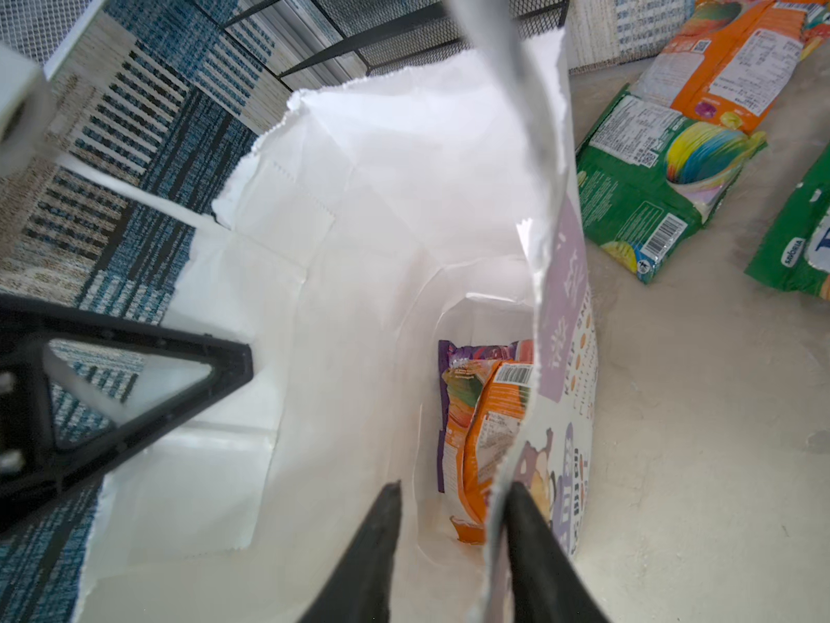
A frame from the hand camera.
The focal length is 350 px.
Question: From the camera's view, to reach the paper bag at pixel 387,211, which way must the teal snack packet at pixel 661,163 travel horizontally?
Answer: left

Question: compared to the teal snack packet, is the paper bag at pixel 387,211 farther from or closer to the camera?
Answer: closer

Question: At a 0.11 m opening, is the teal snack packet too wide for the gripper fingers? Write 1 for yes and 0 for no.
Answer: 1

